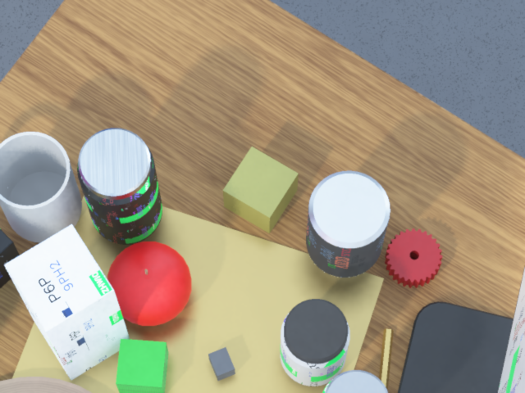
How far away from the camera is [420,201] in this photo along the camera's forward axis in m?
1.683

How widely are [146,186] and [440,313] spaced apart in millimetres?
313

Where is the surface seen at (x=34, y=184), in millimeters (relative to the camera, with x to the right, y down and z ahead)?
(-223, -12, 1682)

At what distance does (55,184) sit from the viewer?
1682 millimetres

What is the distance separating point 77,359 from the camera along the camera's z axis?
1.574 metres

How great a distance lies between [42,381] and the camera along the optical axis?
161.0 cm

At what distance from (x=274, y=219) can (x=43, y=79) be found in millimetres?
278

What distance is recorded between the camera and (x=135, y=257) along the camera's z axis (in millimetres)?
1591

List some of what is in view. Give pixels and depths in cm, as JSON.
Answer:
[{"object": "jar", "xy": [120, 186], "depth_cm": 152.5}, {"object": "can", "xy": [347, 223], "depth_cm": 155.9}]

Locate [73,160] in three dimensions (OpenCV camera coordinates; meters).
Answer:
(-0.186, -0.035, 1.696)

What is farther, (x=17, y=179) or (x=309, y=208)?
(x=17, y=179)

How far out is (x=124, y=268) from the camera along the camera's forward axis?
159.0 centimetres

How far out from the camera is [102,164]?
1532 millimetres

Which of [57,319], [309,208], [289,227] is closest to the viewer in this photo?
[57,319]

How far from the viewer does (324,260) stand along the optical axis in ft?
5.313

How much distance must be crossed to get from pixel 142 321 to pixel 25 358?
124mm

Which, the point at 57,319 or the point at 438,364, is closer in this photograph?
the point at 57,319

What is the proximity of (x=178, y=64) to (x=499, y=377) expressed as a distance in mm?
445
